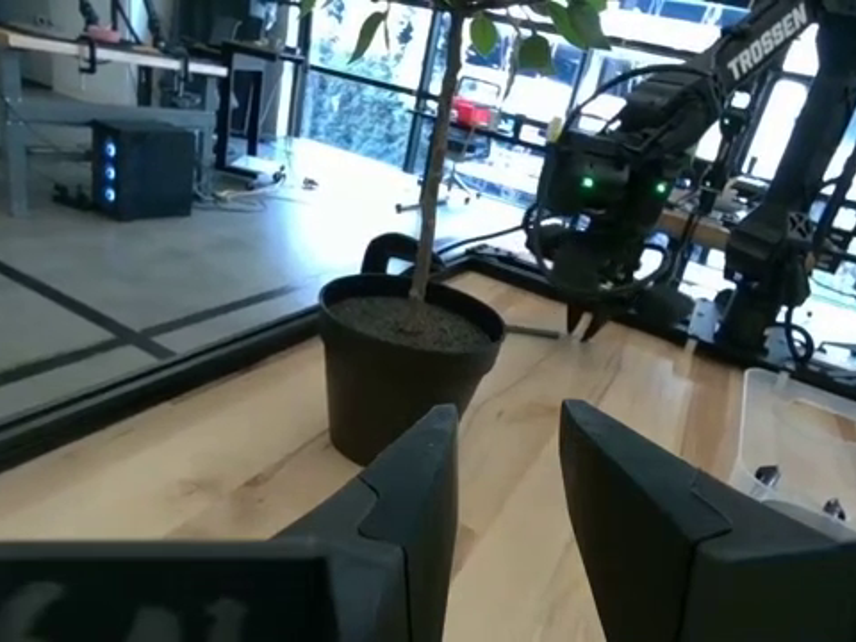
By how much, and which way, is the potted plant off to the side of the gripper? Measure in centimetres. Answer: 4.1 cm left
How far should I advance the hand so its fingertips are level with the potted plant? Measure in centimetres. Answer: 19.9 cm
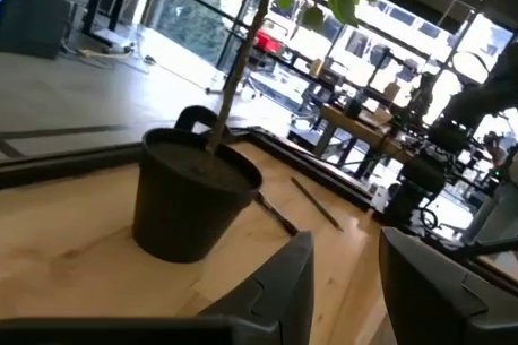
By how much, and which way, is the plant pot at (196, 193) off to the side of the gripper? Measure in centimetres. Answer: 10.9 cm left
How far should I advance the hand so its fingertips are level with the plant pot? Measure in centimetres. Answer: 19.3 cm
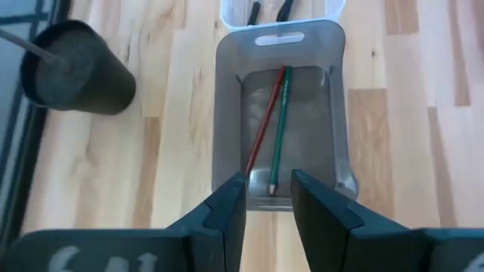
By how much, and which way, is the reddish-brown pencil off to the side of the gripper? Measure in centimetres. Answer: 3.2 cm right
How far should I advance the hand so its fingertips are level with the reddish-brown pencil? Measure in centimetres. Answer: 24.1 cm
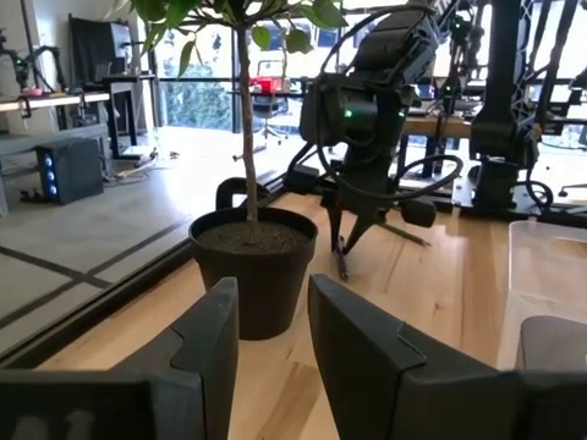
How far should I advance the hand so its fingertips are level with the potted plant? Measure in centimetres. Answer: 25.6 cm
